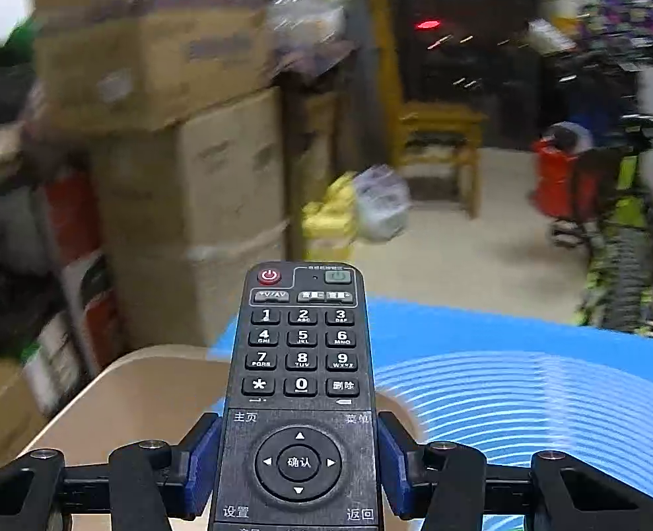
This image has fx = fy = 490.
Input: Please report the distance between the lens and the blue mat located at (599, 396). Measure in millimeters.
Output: 416 millimeters
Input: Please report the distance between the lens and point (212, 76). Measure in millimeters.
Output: 882 millimeters
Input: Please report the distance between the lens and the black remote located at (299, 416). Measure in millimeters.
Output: 108 millimeters
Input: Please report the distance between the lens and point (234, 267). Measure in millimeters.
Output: 1066 millimeters
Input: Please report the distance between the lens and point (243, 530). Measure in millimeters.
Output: 87 millimeters
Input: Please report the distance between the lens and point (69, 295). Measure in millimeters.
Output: 979 millimeters
